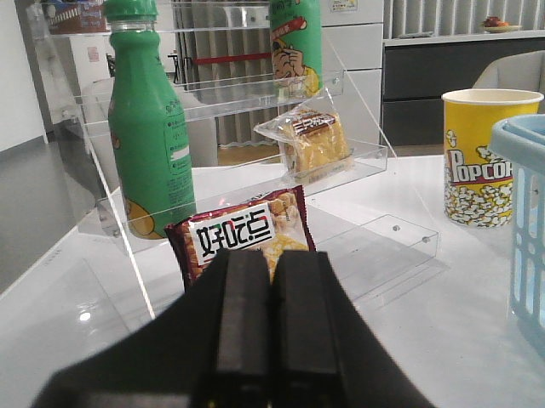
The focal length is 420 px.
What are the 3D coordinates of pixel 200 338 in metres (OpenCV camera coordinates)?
(-0.013, 0.027, 0.075)

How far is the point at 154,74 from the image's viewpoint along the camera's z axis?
1.151 ft

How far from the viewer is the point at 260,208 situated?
15.08 inches

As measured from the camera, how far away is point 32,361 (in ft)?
1.26

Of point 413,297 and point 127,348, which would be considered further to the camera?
point 413,297

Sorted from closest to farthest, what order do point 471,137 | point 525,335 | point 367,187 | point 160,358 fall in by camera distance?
point 160,358, point 525,335, point 471,137, point 367,187

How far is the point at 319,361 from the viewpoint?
0.235ft

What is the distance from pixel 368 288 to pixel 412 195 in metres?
0.29

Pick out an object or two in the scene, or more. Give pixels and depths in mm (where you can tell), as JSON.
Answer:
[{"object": "yellow popcorn cup", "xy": [481, 156], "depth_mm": 538}, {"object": "dark label strip", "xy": [313, 123], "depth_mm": 477}, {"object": "maroon-edged snack packet", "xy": [242, 238], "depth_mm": 369}, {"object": "green plastic bottle", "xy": [150, 128], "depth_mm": 349}, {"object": "clear acrylic tiered shelf", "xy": [256, 183]}]

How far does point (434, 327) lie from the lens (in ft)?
1.29

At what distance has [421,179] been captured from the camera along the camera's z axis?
2.541 feet

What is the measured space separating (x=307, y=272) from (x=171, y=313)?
0.113ft

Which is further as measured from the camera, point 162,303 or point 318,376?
point 162,303

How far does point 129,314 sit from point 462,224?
0.45 metres

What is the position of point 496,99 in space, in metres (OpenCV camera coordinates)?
(0.308, -0.119, 0.582)

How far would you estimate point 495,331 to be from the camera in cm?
38.5

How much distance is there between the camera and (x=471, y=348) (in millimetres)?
365

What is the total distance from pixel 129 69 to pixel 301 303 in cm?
30.7
